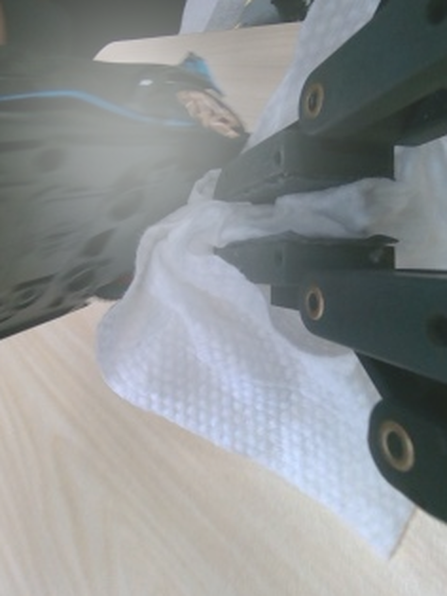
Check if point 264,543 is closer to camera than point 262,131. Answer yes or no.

No.

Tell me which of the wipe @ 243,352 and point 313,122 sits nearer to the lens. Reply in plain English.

Should be point 313,122.

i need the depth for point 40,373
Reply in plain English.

About 24.3 cm.

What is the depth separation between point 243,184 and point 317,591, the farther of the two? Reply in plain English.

Point 317,591 is farther by 3.2 cm.

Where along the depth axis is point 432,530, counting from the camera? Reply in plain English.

Roughly 10.7 cm.

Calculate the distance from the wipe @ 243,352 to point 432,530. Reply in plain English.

Best guess: 6.4 cm.

